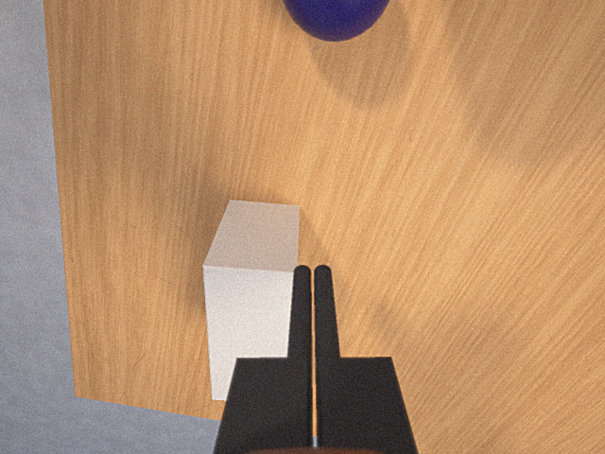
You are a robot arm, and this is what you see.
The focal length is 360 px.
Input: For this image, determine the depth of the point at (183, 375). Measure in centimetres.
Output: 28.0 cm, roughly.
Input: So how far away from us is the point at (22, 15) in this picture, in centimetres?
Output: Maybe 75.1 cm.
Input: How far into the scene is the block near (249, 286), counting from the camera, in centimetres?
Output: About 15.3 cm from the camera.
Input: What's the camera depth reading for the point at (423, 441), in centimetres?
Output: About 32.4 cm from the camera.
